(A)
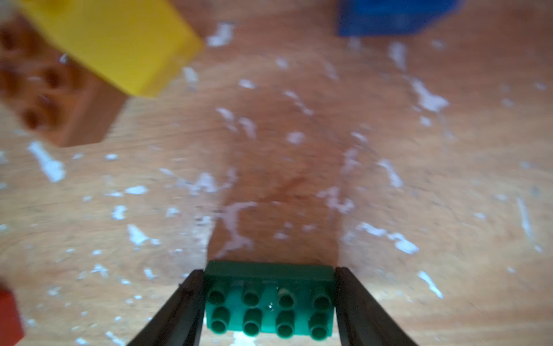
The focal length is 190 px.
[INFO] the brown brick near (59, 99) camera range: 69 mm.
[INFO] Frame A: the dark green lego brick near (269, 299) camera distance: 93 mm.
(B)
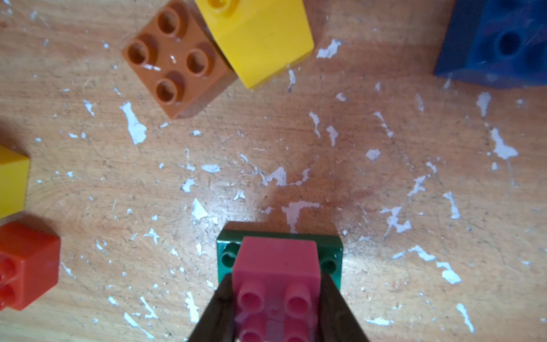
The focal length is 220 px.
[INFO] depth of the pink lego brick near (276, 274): 73 mm.
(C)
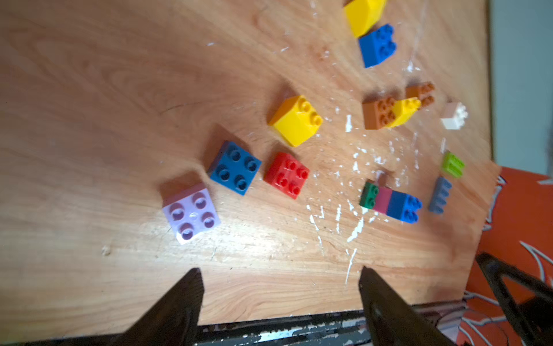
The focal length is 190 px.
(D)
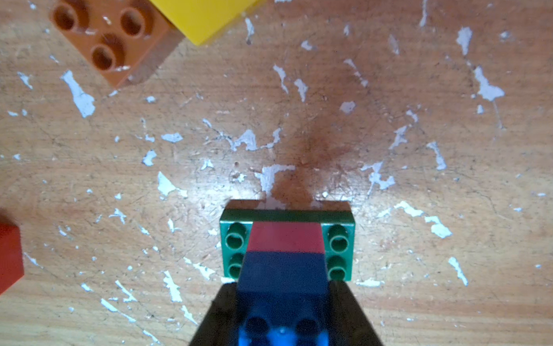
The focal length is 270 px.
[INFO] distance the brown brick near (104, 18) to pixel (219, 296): 92 mm.
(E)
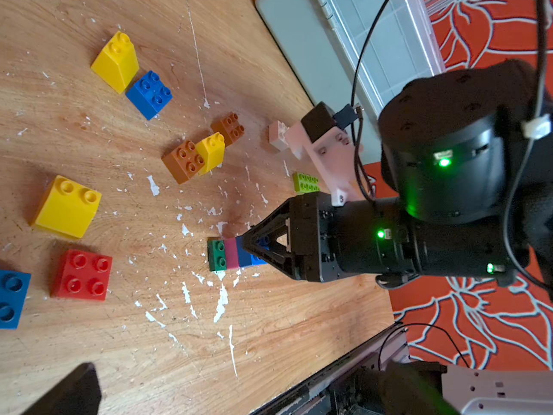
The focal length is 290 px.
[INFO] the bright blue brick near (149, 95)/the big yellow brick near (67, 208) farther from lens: The bright blue brick.
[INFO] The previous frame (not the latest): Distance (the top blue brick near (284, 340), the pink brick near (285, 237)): 34 mm.
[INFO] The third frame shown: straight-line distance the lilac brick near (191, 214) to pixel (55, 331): 112 mm.
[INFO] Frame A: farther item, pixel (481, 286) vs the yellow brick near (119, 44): Pixel (481, 286).
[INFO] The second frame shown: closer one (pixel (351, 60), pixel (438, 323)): Pixel (351, 60).
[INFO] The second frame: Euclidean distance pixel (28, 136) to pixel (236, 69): 127 mm.
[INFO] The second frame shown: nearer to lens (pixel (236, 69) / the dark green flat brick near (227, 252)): Pixel (236, 69).
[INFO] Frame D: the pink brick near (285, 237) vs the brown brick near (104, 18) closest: The brown brick.
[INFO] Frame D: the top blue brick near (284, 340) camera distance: 88 mm.
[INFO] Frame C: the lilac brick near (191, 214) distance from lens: 141 mm.
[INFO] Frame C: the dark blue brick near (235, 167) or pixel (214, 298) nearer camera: The dark blue brick near (235, 167).
